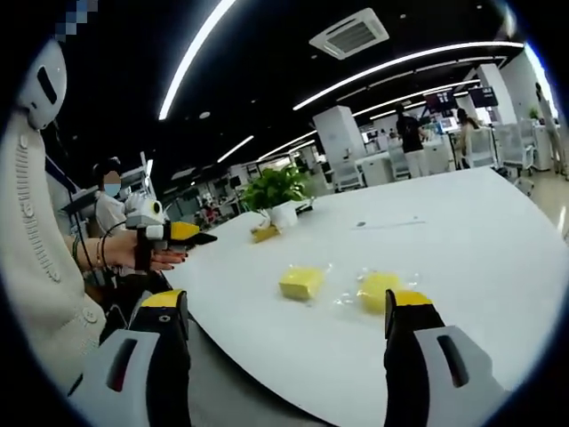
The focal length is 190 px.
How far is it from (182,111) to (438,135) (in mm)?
6200

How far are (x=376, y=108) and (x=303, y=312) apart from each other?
22.615ft

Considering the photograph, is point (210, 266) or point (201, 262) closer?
point (210, 266)

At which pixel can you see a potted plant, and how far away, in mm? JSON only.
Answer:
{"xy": [275, 189], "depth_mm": 892}

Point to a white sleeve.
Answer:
(36,268)

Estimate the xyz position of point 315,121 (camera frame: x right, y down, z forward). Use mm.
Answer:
(981, -2986, 5750)

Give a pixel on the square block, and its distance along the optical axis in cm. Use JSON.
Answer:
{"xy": [300, 283], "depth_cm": 39.2}

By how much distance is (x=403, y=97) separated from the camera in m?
4.516

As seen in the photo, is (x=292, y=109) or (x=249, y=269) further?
(x=292, y=109)

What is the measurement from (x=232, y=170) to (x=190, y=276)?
536.3cm

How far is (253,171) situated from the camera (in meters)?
5.884

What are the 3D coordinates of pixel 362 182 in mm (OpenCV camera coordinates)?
(1372, -498, 3158)

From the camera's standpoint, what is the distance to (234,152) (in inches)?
222.40

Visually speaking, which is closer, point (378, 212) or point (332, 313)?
point (332, 313)

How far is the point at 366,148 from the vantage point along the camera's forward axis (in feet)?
17.845

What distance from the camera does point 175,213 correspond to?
5.518 meters

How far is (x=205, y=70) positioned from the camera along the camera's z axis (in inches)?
76.96

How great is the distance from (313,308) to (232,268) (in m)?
0.461

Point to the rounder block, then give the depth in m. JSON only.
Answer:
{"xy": [377, 288], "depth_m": 0.281}

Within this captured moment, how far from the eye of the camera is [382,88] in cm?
435.6

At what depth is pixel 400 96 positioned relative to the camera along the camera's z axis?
454.5cm
